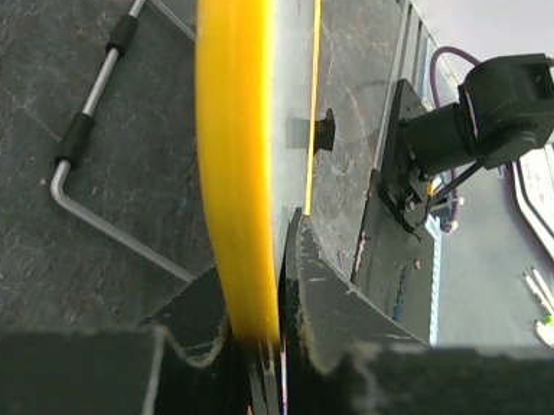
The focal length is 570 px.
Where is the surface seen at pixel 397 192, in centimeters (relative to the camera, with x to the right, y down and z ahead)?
(11.1, -1.5, 52.3)

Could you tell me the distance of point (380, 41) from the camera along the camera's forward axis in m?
0.641

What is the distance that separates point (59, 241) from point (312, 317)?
0.187 meters

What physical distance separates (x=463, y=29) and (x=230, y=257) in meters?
0.825

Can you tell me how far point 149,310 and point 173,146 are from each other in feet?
0.305

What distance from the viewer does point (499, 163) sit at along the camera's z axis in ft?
1.728

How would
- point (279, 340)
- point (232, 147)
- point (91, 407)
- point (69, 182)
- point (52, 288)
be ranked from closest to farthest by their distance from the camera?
1. point (91, 407)
2. point (232, 147)
3. point (279, 340)
4. point (52, 288)
5. point (69, 182)

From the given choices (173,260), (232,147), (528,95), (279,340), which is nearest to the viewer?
(232,147)

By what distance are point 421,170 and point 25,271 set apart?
42.3cm

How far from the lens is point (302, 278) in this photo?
9.8 centimetres

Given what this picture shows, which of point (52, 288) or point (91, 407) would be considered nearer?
point (91, 407)

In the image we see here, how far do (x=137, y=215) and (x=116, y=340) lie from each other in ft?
0.829

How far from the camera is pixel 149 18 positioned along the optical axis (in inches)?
12.84

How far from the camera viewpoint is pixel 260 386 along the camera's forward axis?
8.2cm

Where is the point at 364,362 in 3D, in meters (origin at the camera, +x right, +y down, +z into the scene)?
(0.005, 0.009, 0.032)

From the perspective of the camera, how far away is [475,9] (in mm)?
773

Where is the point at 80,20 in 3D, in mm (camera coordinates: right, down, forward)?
(-101, -96, 282)

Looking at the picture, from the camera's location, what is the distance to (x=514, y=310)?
73.4cm

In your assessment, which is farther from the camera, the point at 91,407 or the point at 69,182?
the point at 69,182

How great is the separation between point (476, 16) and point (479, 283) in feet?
1.250

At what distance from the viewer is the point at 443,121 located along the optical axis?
1.775 feet

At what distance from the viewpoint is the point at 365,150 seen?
0.517 m
